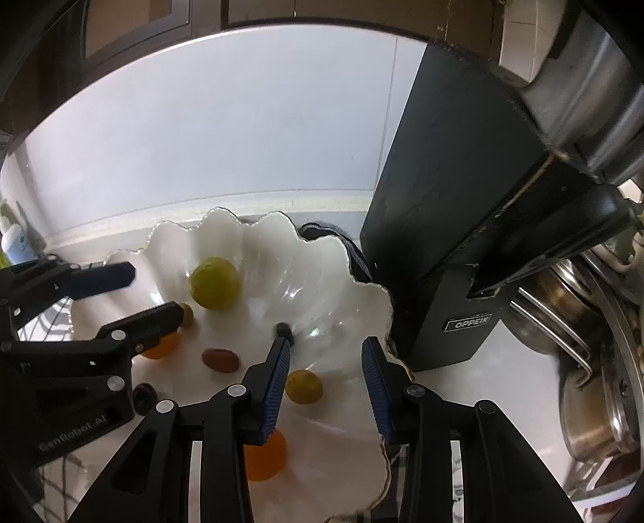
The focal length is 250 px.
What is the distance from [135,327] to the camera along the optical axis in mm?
87

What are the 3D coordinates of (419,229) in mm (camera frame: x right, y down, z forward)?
(54, -27, 135)

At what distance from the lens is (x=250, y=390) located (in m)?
0.080

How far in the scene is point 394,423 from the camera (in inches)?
2.63

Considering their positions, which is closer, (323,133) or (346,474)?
(346,474)

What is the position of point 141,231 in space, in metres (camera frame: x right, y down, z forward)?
(-0.239, -0.058, 0.252)

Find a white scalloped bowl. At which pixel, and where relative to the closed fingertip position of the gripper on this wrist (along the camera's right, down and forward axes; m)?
[362,290], offset (0.025, -0.027, 0.047)

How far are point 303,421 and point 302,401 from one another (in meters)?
0.016

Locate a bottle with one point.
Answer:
[14,246]

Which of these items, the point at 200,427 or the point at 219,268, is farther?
the point at 219,268

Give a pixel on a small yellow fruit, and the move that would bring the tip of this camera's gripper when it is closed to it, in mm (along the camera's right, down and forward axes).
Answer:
[304,386], offset (-16, 41, 34)

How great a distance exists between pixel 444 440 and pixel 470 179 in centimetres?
9.5

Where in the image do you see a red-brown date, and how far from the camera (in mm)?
(219, 360), 176 mm

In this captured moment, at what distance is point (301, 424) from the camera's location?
0.515 feet

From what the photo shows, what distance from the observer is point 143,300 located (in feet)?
0.659

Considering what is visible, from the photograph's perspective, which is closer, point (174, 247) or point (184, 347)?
point (184, 347)

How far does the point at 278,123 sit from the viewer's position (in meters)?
0.207

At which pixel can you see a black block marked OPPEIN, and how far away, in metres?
[463, 241], 0.096 metres

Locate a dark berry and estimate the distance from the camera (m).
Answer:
[284,330], 0.205 m

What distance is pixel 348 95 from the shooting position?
19.1 centimetres

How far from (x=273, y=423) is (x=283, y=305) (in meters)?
0.146

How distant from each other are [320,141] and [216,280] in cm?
16.9

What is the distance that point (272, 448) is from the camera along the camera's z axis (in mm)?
121
